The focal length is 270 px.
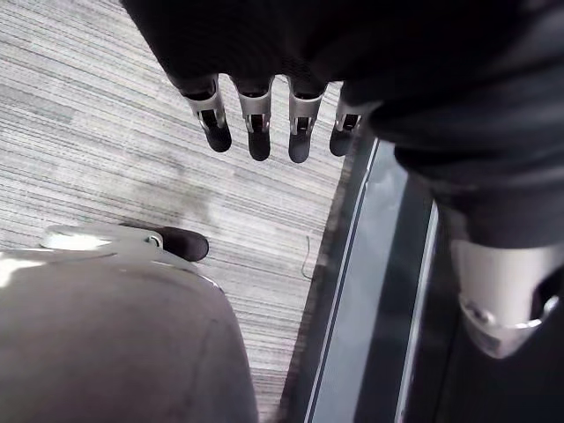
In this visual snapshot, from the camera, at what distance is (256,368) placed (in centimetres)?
61.4

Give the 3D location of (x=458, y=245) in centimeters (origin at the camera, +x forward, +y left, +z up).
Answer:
(8.4, -5.3, -0.8)

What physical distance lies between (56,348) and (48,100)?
602 millimetres

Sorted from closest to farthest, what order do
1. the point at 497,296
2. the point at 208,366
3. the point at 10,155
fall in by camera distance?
the point at 497,296
the point at 208,366
the point at 10,155

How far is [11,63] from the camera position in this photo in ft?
1.568

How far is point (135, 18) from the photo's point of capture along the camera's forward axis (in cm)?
6.7

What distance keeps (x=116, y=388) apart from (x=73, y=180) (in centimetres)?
55.3

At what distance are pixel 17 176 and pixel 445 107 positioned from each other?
67.8 centimetres

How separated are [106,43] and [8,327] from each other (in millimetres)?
628

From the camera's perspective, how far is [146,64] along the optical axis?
545 millimetres

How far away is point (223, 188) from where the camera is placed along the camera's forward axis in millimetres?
593

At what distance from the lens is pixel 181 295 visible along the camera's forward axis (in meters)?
0.158

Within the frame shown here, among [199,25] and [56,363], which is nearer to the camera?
[199,25]

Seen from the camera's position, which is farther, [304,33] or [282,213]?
[282,213]

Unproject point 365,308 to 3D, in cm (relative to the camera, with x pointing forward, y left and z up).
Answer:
(55.9, -15.7, -18.5)

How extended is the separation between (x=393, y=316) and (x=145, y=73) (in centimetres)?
72.6

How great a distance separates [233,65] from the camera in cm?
8.0

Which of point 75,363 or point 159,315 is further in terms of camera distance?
point 159,315

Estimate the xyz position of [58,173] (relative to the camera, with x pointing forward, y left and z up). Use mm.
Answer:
(501, 432, 87)

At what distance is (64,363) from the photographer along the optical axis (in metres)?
0.097

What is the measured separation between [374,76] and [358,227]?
51.3 cm

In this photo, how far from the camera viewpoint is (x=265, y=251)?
24.51 inches

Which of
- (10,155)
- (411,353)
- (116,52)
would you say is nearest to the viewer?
(10,155)
